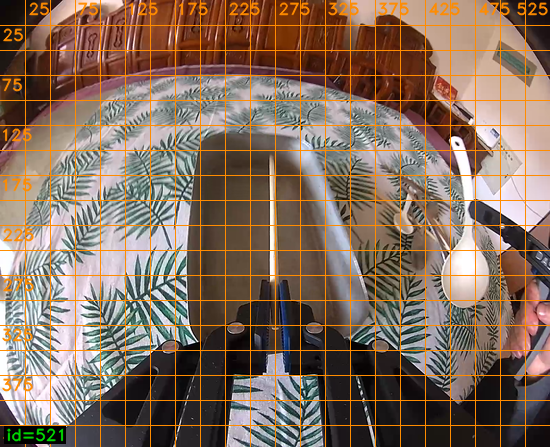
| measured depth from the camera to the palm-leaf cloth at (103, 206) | 19.1 cm |
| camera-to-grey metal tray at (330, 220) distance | 18.9 cm |
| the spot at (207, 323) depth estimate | 15.5 cm |
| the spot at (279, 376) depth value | 14.6 cm |
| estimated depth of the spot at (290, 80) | 49.0 cm |
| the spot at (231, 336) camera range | 7.5 cm |
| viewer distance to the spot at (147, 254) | 17.7 cm |
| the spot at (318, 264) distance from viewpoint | 20.5 cm |
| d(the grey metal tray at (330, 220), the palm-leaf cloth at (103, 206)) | 25.7 cm |
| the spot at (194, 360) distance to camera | 6.8 cm |
